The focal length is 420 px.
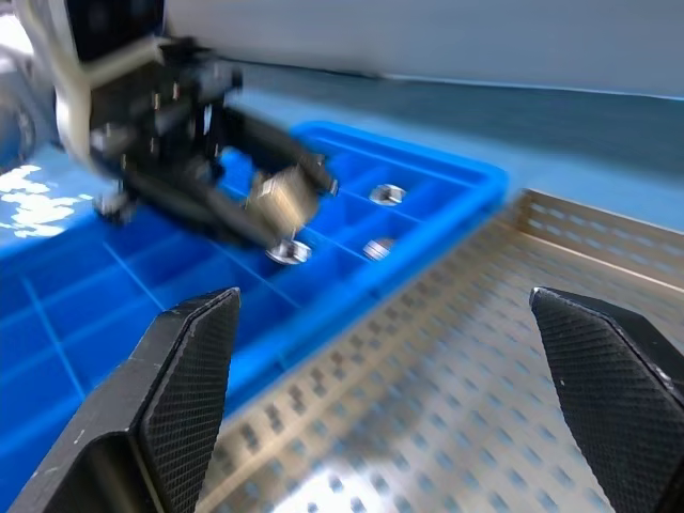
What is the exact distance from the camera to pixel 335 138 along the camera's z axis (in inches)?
15.98

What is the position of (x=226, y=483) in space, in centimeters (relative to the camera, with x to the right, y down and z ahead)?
(-5.1, 10.5, 19.7)

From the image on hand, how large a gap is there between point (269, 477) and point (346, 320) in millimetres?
83

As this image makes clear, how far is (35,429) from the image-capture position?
0.684ft

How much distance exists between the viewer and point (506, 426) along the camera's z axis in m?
0.211

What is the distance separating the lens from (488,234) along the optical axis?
29.8 cm

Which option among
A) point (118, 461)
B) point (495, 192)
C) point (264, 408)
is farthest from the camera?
point (495, 192)

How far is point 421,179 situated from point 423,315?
0.126 meters

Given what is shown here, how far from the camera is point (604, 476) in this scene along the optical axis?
0.244 feet

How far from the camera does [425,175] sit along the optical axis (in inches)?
13.40

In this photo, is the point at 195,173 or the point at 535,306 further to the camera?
the point at 195,173

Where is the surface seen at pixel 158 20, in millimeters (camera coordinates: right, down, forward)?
(-78, -107, 183)

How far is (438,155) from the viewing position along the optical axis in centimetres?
33.2

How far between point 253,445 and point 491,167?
24.5 centimetres

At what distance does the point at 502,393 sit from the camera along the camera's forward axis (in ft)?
0.740

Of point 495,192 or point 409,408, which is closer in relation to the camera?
point 409,408

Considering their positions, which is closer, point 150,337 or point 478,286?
point 150,337

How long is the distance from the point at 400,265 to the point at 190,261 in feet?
0.510

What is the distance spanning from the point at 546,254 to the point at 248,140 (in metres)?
0.231

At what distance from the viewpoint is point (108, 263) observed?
31.6cm

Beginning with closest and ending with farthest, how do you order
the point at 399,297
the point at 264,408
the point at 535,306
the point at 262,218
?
the point at 535,306 → the point at 262,218 → the point at 264,408 → the point at 399,297

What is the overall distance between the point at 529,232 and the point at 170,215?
26.9 centimetres

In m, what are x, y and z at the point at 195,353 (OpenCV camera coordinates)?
(-0.025, 0.016, 0.074)
